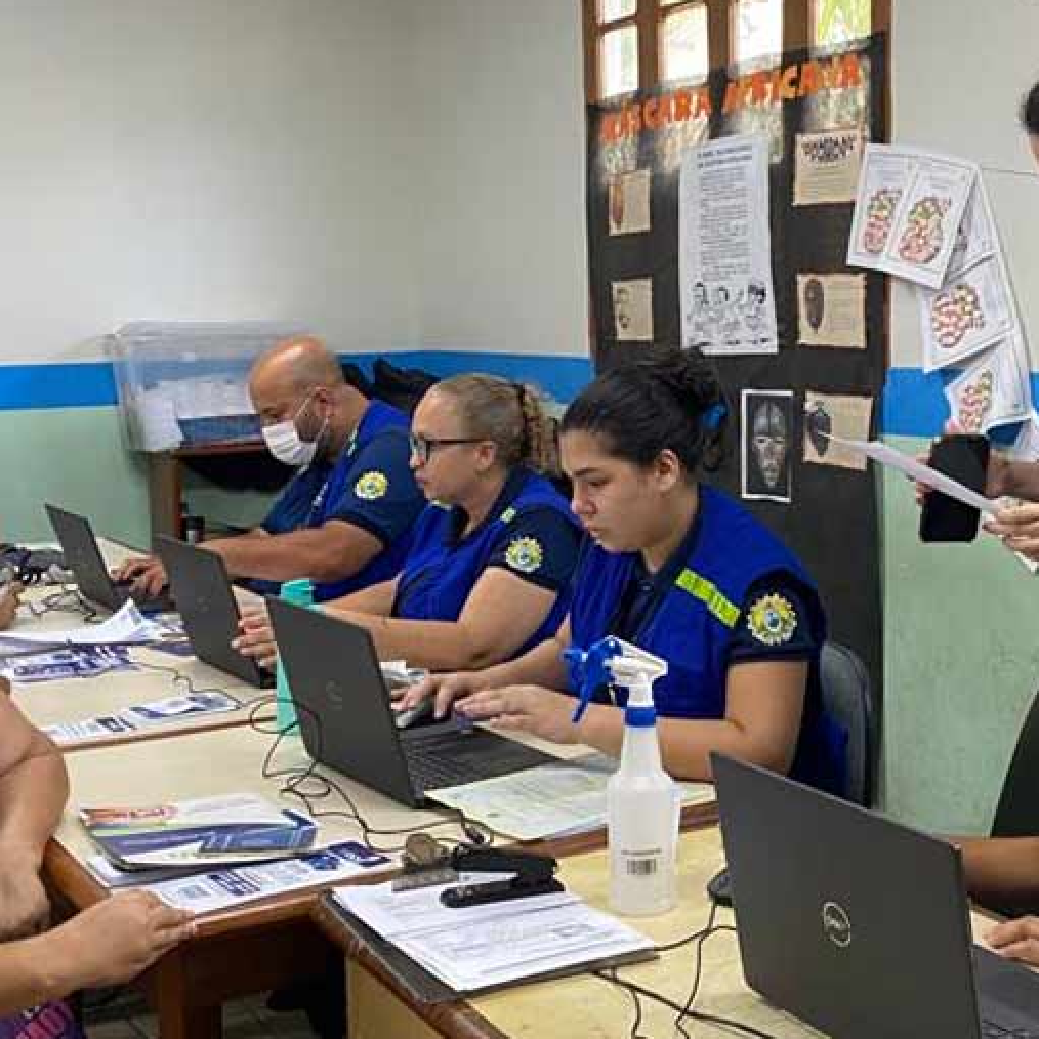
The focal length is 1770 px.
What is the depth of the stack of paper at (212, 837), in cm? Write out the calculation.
Edges: (93, 843), (314, 823)
Physical span ~ 25.6 cm
Span in the image = sqrt((314 - 93)**2 + (843 - 823)**2) = 222 px
Distance = focal length * physical span / span in the image = 1770 * 25.6 / 222 = 204.1 cm
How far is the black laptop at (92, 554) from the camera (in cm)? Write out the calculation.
Edges: (45, 504), (171, 607)
Physical span ~ 34.1 cm
Span in the image = sqrt((171 - 45)**2 + (607 - 504)**2) = 163 px
Distance = focal length * physical span / span in the image = 1770 * 34.1 / 163 = 370.3 cm
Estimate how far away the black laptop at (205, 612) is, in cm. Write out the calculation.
Edges: (158, 538), (271, 686)
Physical span ~ 31.7 cm
Span in the image = sqrt((271 - 158)**2 + (686 - 538)**2) = 186 px
Distance = focal length * physical span / span in the image = 1770 * 31.7 / 186 = 301.7 cm
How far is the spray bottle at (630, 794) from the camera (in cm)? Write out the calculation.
Edges: (620, 640), (651, 915)
Physical span ~ 27.3 cm
Span in the image = sqrt((651 - 620)**2 + (915 - 640)**2) = 277 px
Distance = focal length * physical span / span in the image = 1770 * 27.3 / 277 = 174.4 cm
